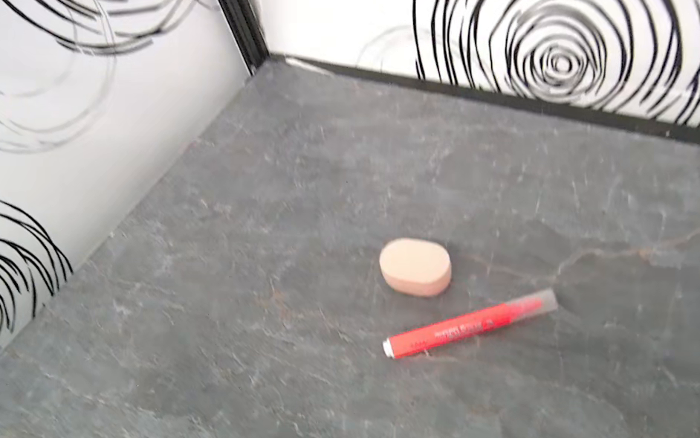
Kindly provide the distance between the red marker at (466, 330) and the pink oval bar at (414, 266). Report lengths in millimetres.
~64 millimetres
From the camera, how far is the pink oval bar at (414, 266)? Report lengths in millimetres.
~430 millimetres
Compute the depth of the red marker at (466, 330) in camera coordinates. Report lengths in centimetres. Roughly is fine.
~40 centimetres
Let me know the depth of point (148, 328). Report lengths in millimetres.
~489 millimetres
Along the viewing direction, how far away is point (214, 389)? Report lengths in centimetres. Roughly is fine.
~43 centimetres
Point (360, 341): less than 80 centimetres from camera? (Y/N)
Y
